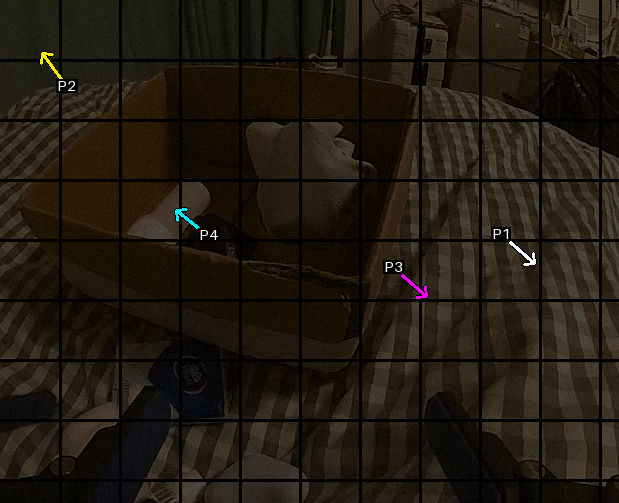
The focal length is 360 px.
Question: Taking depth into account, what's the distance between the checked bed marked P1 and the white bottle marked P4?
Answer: 26.1 centimetres

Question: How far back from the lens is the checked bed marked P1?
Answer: 21.4 centimetres

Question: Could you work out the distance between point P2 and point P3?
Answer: 123.6 centimetres

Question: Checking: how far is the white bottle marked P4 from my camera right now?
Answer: 26.2 centimetres

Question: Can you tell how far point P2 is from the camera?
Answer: 76.9 centimetres

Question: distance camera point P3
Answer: 23.0 centimetres

